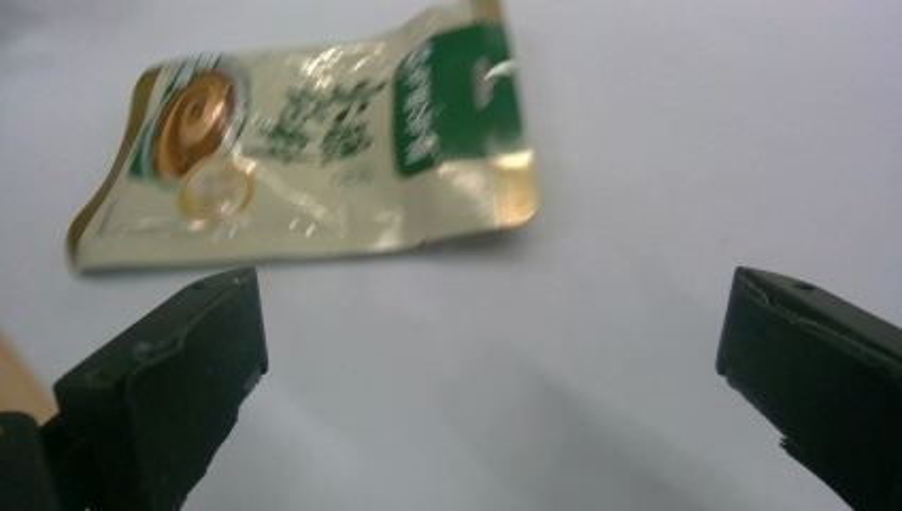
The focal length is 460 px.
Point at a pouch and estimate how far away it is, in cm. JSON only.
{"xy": [322, 143], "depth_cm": 19.0}
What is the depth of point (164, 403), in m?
0.060
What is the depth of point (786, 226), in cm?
17.5
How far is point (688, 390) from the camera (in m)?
0.145
